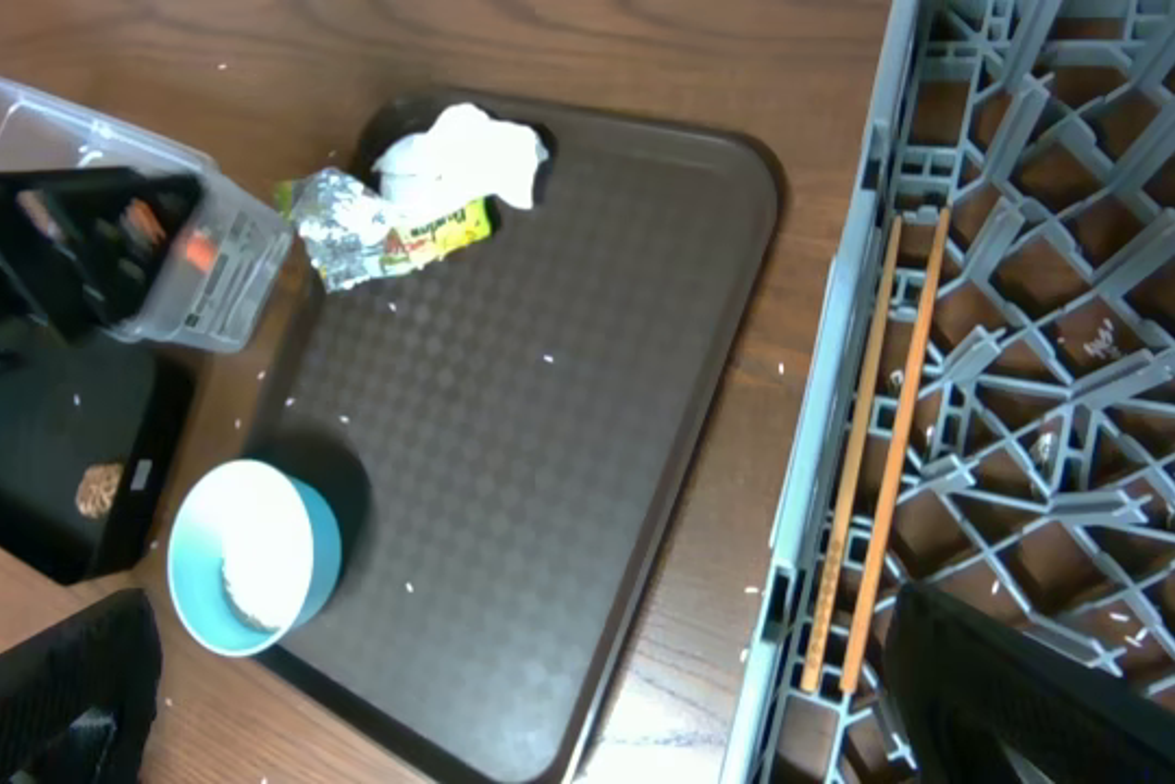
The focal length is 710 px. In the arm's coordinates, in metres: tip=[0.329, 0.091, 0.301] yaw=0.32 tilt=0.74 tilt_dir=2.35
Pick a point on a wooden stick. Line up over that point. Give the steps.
Wooden stick: at (880, 547)
Where the gripper would land: (751, 572)
Error right in the image ≈ 0.061 m
Error up in the image ≈ 0.013 m
Image right, in the arm's axes = (cos(yaw), sin(yaw)) = (cos(0.32), sin(0.32)) = (0.949, 0.315)
Image up, in the arm's axes = (-sin(yaw), cos(yaw)) = (-0.315, 0.949)
Move = error right × image right + error up × image up = 0.061 × (0.949, 0.315) + 0.013 × (-0.315, 0.949) = (0.054, 0.032) m
New position = tip + move = (0.329, 0.091) + (0.054, 0.032) = (0.383, 0.123) m
Distance to move = √(0.054² + 0.032²) = 0.063 m
Lined up before moving (within 0.02 m)? 0.063 ≥ 0.02, so no
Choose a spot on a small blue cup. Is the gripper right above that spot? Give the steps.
Small blue cup: at (246, 491)
Where the gripper would land: (751, 572)
Error right in the image ≈ -0.315 m
Error up in the image ≈ 0.048 m
Image right, in the arm's axes = (cos(yaw), sin(yaw)) = (cos(0.32), sin(0.32)) = (0.949, 0.315)
Image up, in the arm's axes = (-sin(yaw), cos(yaw)) = (-0.315, 0.949)
Move = error right × image right + error up × image up = -0.315 × (0.949, 0.315) + 0.048 × (-0.315, 0.949) = (-0.314, -0.054) m
New position = tip + move = (0.329, 0.091) + (-0.314, -0.054) = (0.015, 0.037) m
Distance to move = √((-0.314)² + (-0.054)²) = 0.319 m
Lined up (within 0.02 m)? 0.319 ≥ 0.02, so no
